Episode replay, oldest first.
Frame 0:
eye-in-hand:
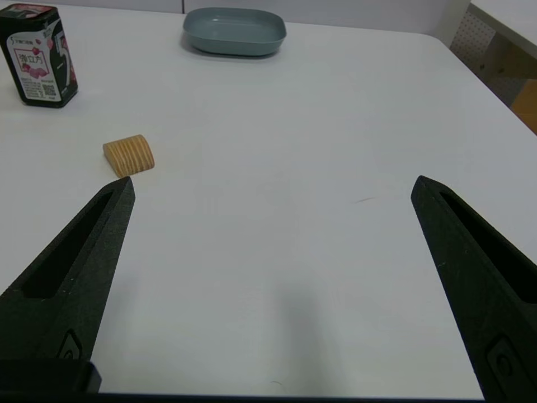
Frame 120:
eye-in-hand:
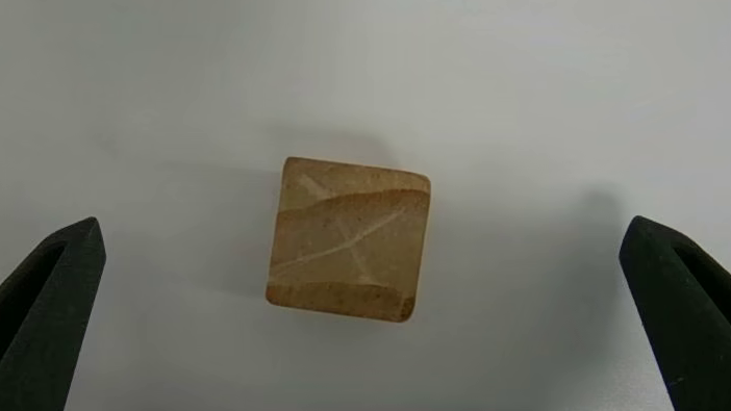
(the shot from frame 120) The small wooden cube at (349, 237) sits 11.0 cm from the camera.
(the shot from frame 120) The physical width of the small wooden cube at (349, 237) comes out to 2.4 cm.
